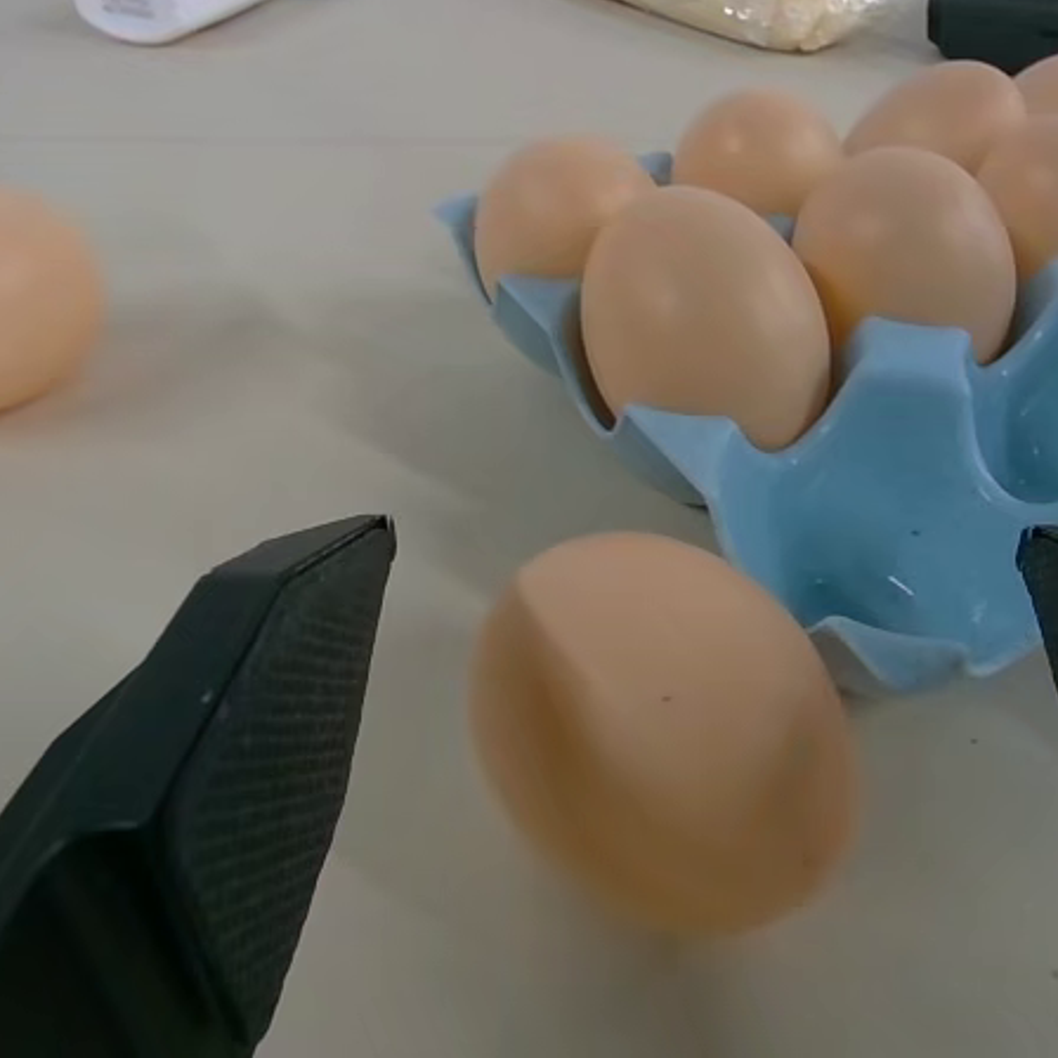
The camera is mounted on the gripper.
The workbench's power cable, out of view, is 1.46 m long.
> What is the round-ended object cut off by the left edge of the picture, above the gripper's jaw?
Egg
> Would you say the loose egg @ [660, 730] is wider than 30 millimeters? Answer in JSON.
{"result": true}
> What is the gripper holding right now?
Nothing, its jaws are open
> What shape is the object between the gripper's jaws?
Oval
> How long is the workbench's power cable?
1.46 m
